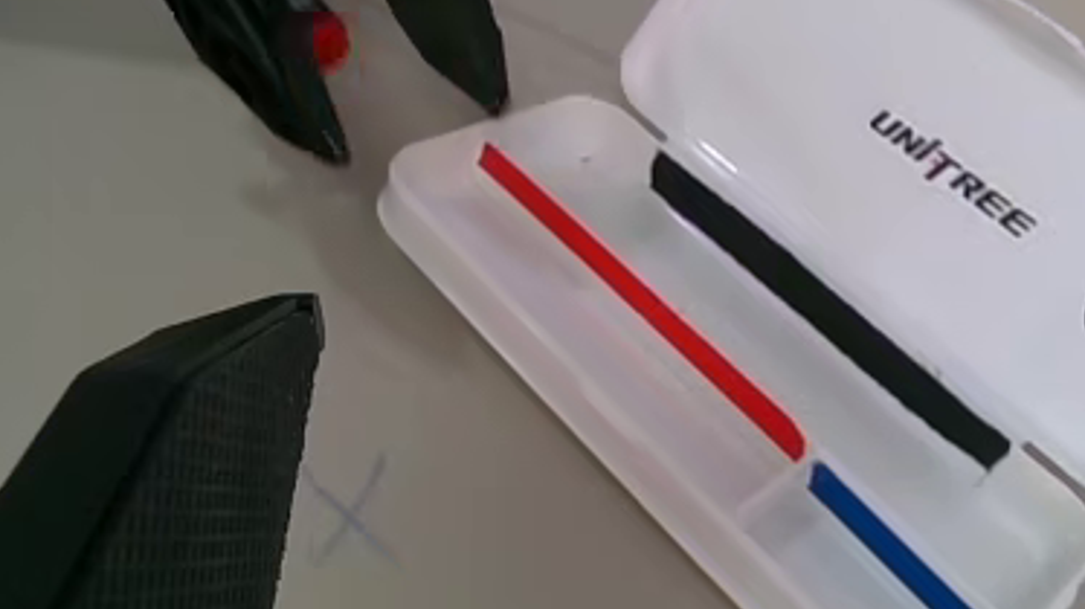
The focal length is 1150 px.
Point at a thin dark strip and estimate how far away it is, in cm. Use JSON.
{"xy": [718, 221], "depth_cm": 32.6}
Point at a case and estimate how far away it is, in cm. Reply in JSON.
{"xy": [912, 134], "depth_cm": 28.6}
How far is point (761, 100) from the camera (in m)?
0.302
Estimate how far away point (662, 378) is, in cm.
29.4
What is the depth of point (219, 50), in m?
0.294
